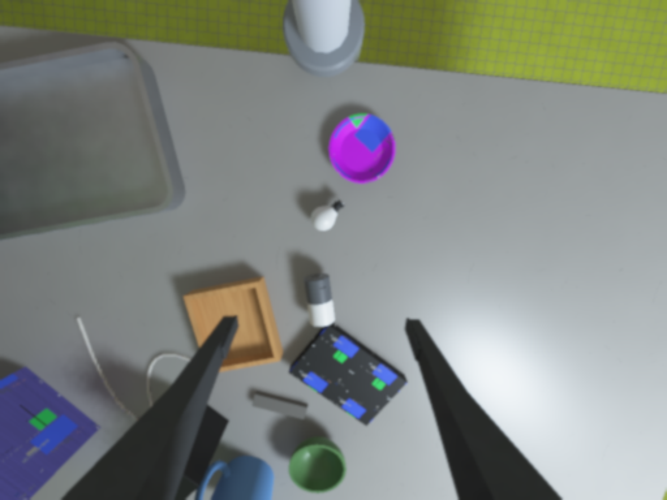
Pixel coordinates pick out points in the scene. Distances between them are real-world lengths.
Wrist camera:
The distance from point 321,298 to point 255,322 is 10.4 centimetres.
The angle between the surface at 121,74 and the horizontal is 0 deg.
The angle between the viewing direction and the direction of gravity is 11 deg.
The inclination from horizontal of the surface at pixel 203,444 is 90 deg.
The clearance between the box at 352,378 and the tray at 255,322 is 2.1 centimetres.
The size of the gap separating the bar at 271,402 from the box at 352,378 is 3.4 centimetres.
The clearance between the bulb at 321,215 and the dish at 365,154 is 2.4 centimetres.
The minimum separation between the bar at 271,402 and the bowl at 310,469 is 2.6 centimetres.
